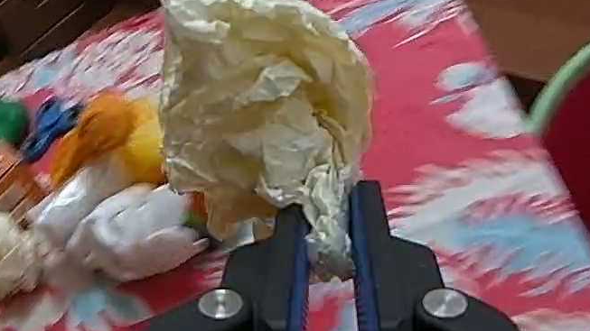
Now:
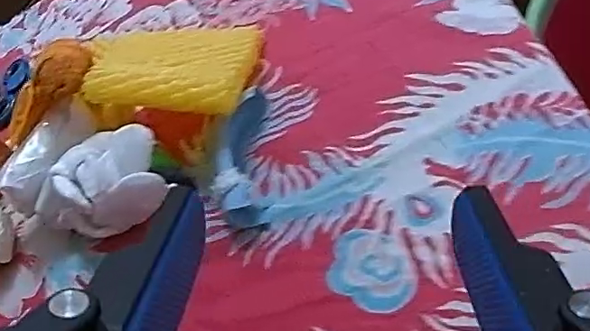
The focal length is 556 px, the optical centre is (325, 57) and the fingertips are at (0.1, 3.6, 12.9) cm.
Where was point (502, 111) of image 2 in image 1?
[498, 207]
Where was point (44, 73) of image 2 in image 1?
[92, 126]
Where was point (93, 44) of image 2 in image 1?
[138, 103]
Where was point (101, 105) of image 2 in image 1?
[141, 161]
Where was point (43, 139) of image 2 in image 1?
[82, 184]
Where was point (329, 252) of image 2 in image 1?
[334, 315]
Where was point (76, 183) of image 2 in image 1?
[114, 231]
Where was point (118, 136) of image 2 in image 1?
[157, 193]
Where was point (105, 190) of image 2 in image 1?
[140, 241]
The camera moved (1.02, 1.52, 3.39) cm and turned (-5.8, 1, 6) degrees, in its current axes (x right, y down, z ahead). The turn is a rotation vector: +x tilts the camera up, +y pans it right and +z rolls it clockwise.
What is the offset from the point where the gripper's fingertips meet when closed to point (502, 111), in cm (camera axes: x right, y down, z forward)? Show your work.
Same point in image 1: (498, 207)
Lens distortion: too large to triangulate
Depth by eye ≈ 22.5 cm
Right of the camera ≈ 7.5 cm
Down from the camera ≈ 2.3 cm
Offset = (right, down, depth) - fingertips = (7.5, 2.3, 22.5) - (0.1, 3.6, 12.9) = (7.4, -1.3, 9.6) cm
Between the fingers? no
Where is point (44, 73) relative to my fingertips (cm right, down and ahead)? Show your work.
Same point in image 1: (92, 126)
Lens distortion: too large to triangulate
Depth by eye ≈ 25.6 cm
Right of the camera ≈ -14.2 cm
Down from the camera ≈ 0.8 cm
Offset = (right, down, depth) - fingertips = (-14.2, 0.8, 25.6) - (0.1, 3.6, 12.9) = (-14.3, -2.8, 12.7) cm
Between the fingers? no
